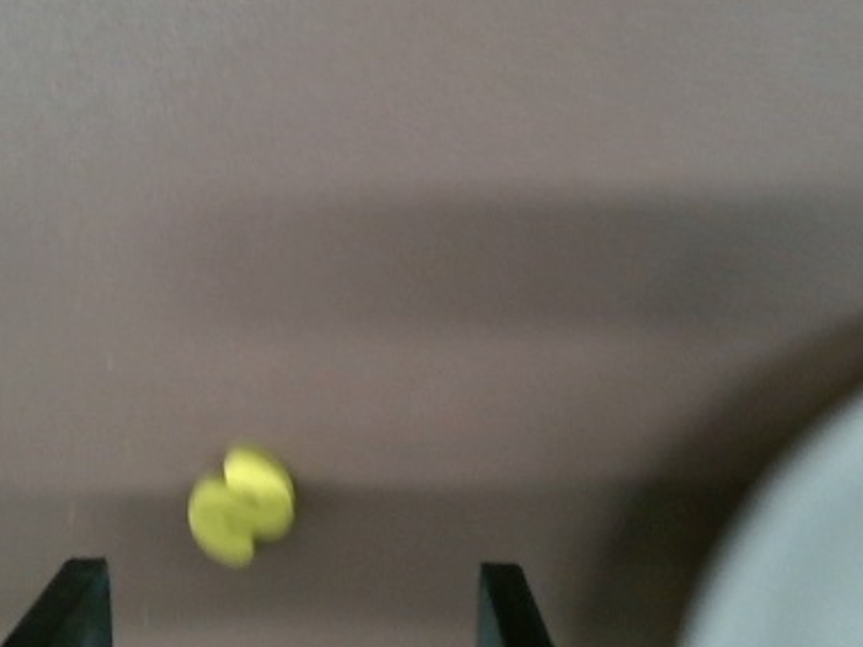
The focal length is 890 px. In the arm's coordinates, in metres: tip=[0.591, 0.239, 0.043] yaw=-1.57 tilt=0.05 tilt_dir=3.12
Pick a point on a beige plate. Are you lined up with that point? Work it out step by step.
Beige plate: at (857, 602)
Spot straight below the gripper: (311, 500)
Error right in the image: about 0.129 m
Error up in the image: about -0.025 m
Image right, in the arm's axes = (cos(yaw), sin(yaw)) = (cos(-1.57), sin(-1.57)) = (0.001, -1.000)
Image up, in the arm's axes = (-sin(yaw), cos(yaw)) = (1.000, 0.001)
Move = error right * image right + error up * image up = 0.129 * (0.001, -1.000) + (-0.025) * (1.000, 0.001) = (-0.025, -0.129) m
Target = tip + move = (0.591, 0.239) + (-0.025, -0.129) = (0.566, 0.110) m
Distance to move = sqrt((-0.025)^2 + (-0.129)^2) = 0.131 m
Lined up (within 0.02 m)? 0.131 >= 0.02, so no
